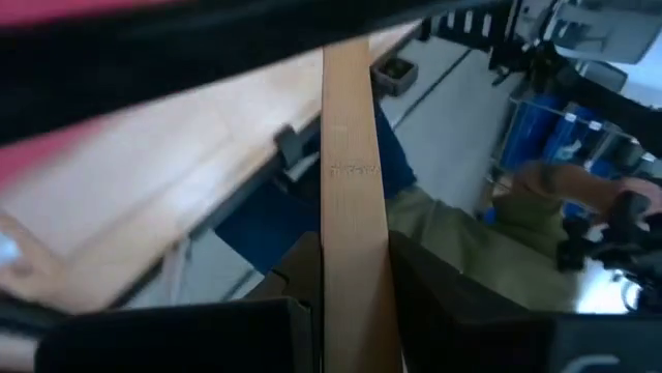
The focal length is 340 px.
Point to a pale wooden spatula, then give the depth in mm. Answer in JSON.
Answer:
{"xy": [352, 197], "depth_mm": 102}

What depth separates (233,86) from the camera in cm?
30.1

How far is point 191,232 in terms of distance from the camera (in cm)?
34.9

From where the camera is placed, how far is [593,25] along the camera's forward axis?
2.567 m

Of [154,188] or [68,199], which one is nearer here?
[68,199]

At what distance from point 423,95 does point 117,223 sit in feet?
8.187

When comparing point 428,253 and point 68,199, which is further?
point 68,199

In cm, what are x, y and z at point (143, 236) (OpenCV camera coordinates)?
(-17.5, 4.3, 30.7)

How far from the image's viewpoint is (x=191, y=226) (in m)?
0.346

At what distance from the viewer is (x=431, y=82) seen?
256.9 centimetres

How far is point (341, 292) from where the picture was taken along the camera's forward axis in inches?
3.38

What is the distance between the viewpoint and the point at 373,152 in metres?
0.112

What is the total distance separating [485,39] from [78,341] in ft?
2.915

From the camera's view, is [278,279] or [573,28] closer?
[278,279]

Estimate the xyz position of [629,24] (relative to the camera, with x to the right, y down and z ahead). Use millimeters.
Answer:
(2143, -1195, 2406)

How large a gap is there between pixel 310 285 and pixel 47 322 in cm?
30.6

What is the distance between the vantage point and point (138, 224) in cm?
29.6

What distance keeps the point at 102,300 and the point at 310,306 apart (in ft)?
1.089
